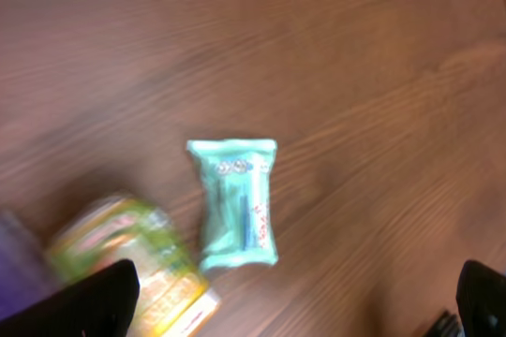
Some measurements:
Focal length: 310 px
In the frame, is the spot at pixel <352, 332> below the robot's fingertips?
Yes.
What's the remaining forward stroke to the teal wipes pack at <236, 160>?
About 188 millimeters, forward only.
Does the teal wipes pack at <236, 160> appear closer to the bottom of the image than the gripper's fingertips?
No.
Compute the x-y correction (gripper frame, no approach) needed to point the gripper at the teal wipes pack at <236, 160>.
To line the gripper up with the teal wipes pack at <236, 160> in its own frame, it should move 52 millimeters to the left and 45 millimeters down.
